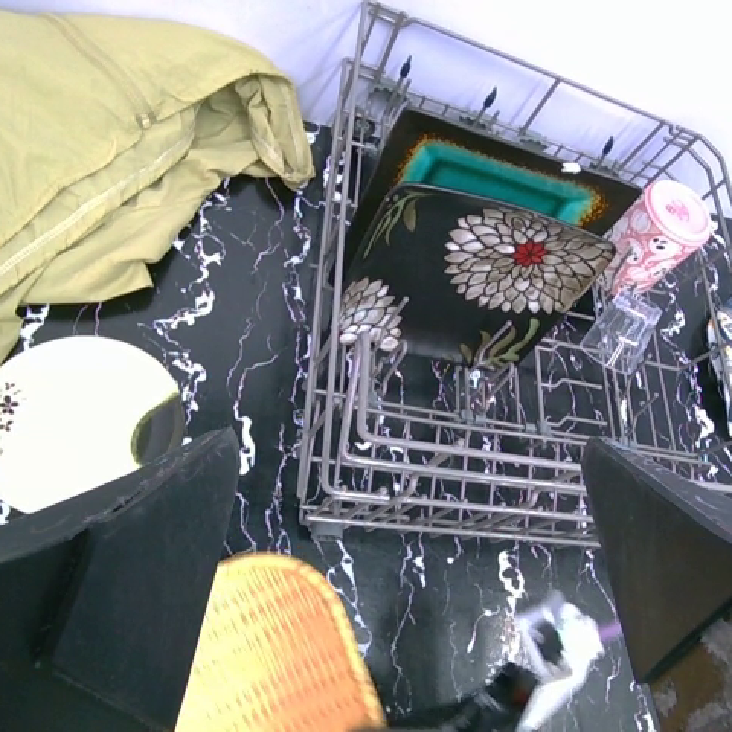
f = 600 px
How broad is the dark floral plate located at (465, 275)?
Approximately 19.3 cm.
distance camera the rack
Approximately 61.0 cm.
